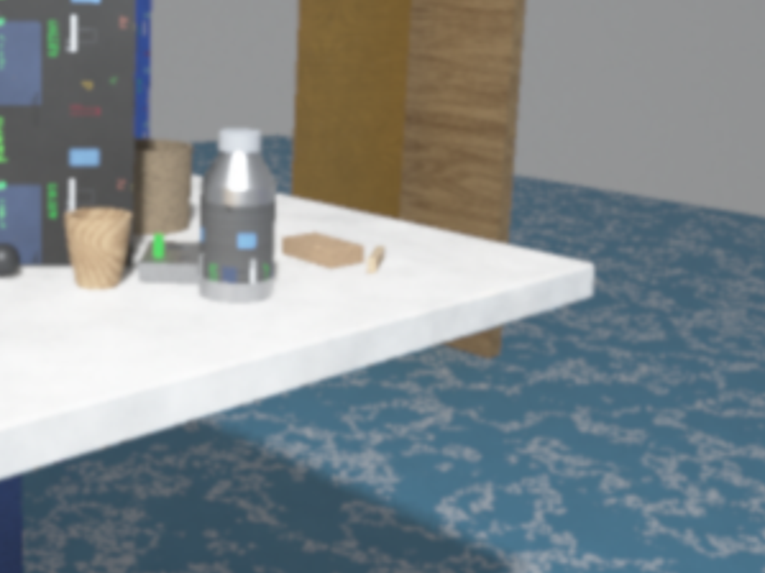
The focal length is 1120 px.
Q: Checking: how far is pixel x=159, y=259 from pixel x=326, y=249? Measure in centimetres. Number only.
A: 14.1
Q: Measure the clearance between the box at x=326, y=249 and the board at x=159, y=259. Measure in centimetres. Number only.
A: 6.6
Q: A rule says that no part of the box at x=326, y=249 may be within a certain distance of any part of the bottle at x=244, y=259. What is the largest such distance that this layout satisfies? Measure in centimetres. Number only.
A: 8.3
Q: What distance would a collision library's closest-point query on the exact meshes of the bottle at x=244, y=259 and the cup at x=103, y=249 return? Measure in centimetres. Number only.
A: 5.2
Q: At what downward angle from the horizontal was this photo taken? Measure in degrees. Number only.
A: 15
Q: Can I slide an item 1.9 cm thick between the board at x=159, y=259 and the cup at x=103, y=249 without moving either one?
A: nope
